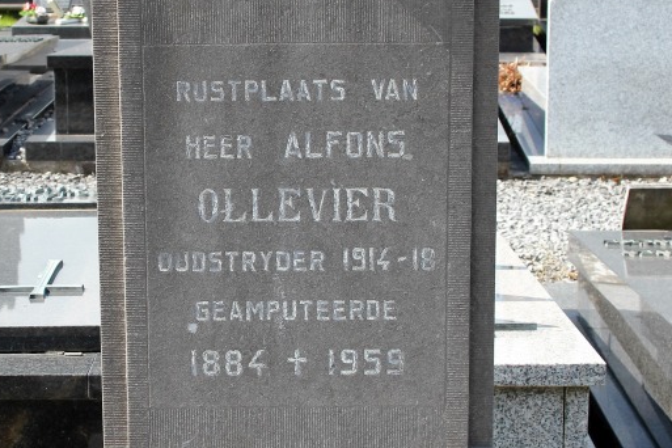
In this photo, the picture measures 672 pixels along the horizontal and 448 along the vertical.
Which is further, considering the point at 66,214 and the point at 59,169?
the point at 59,169

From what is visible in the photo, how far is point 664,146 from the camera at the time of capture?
30.2 ft

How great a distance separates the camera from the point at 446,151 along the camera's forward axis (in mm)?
3095

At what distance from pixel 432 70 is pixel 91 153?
20.9 feet

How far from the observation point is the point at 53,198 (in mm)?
5701

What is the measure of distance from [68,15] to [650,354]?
785 centimetres

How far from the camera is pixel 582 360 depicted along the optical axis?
13.3 ft

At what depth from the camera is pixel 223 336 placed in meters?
3.15

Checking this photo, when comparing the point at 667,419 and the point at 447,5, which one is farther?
the point at 667,419

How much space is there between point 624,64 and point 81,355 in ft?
18.3

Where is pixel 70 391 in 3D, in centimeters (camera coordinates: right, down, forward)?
(-73, 46, 396)

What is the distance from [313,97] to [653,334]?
5.83 ft

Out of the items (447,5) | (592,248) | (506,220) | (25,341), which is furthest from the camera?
(506,220)

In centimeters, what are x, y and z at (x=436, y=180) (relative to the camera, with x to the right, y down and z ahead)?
(21, -9, 310)

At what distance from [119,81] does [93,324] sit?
124cm

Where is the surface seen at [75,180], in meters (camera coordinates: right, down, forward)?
(-1.62, -0.27, 8.95)

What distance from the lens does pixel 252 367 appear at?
3.16 m

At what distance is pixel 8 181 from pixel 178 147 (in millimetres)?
6103

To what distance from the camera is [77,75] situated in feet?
30.3

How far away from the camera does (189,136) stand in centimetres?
306

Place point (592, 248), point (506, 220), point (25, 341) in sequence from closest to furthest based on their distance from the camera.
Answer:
point (25, 341)
point (592, 248)
point (506, 220)

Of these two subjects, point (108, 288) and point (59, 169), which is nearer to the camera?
point (108, 288)

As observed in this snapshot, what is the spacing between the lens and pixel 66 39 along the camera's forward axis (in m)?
10.6
